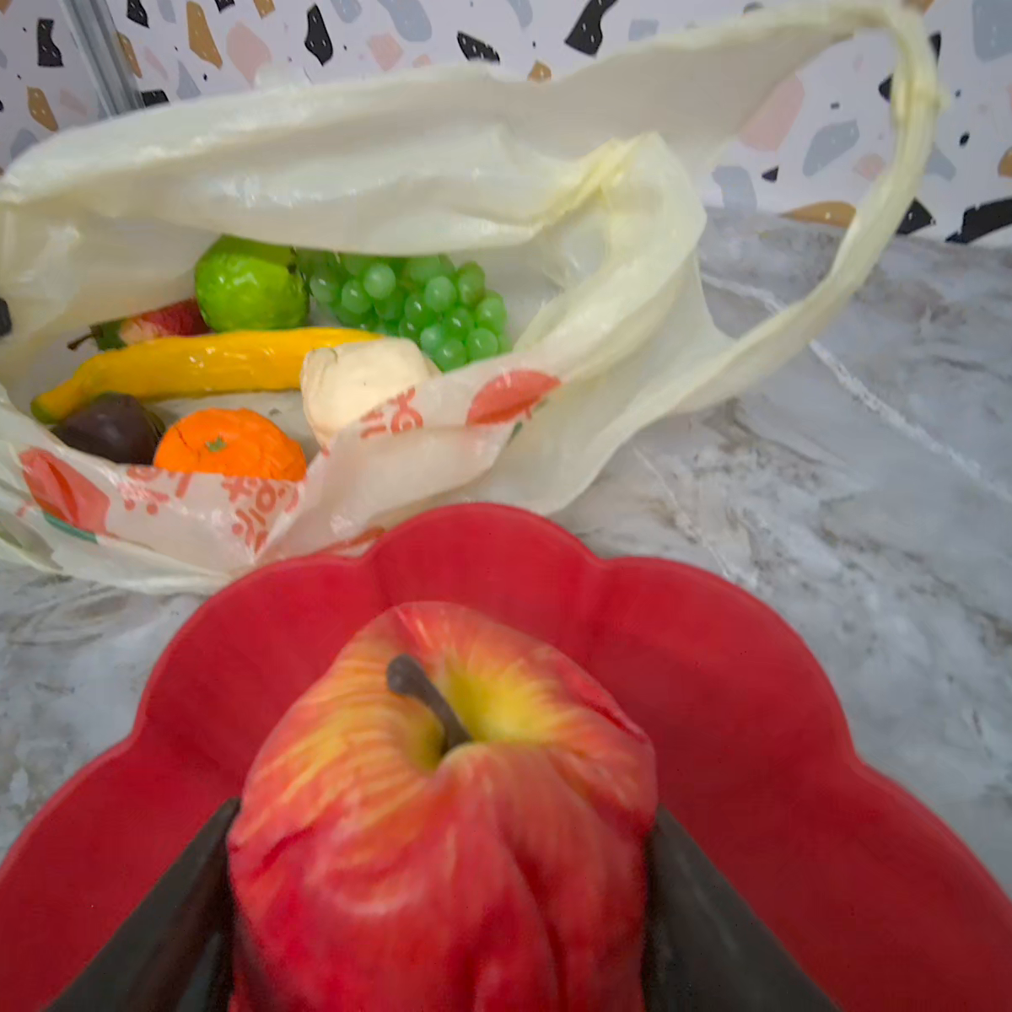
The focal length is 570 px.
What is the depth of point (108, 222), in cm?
28.2
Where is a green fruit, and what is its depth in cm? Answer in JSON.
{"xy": [251, 286], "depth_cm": 32.9}
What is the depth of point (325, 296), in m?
0.338
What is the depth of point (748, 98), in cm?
21.5
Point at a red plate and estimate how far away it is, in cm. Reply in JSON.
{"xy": [898, 922], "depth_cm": 14.5}
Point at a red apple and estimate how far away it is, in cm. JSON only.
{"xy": [437, 880], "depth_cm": 6.5}
